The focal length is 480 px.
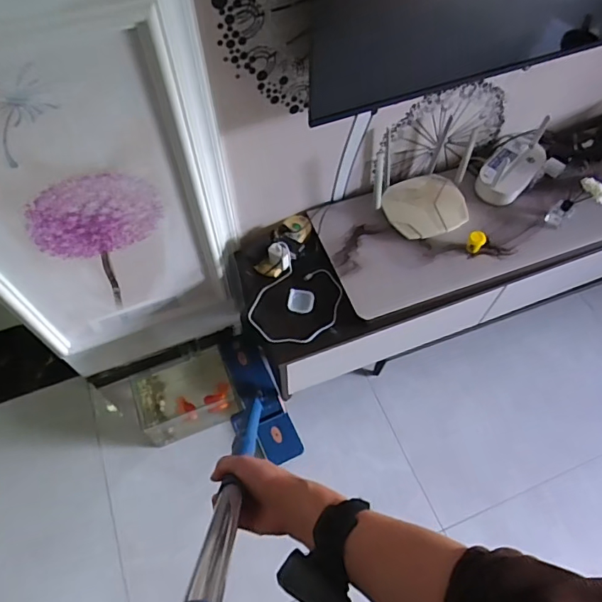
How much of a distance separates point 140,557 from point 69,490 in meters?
0.270

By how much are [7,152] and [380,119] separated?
0.739m

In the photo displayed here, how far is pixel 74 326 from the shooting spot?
1.157 metres

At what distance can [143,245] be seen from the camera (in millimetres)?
1033

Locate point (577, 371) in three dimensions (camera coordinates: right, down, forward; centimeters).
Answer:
(85.8, 21.9, 149.5)

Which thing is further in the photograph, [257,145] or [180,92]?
[257,145]

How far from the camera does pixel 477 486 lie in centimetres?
130.9

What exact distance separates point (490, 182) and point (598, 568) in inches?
39.94

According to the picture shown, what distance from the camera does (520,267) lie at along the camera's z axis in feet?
3.832

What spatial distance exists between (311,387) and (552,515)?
72.8 centimetres

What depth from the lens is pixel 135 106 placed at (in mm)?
774

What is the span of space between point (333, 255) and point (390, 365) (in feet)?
1.536

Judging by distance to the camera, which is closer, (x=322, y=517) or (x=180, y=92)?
(x=322, y=517)

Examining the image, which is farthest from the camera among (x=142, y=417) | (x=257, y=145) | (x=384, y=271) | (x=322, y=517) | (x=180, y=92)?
(x=142, y=417)

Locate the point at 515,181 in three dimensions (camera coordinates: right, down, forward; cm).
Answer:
(54.0, -30.2, 121.5)

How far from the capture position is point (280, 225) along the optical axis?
1207 millimetres

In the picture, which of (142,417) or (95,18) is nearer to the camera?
(95,18)

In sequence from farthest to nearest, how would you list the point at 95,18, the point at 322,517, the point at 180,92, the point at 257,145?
the point at 257,145 → the point at 180,92 → the point at 95,18 → the point at 322,517

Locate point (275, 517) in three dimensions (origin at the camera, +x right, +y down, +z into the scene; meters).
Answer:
(-0.026, 0.218, 0.484)

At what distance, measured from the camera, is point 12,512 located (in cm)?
128.4

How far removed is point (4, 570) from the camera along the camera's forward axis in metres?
1.219

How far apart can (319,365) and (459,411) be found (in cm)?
43.5

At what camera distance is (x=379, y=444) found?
137.7cm
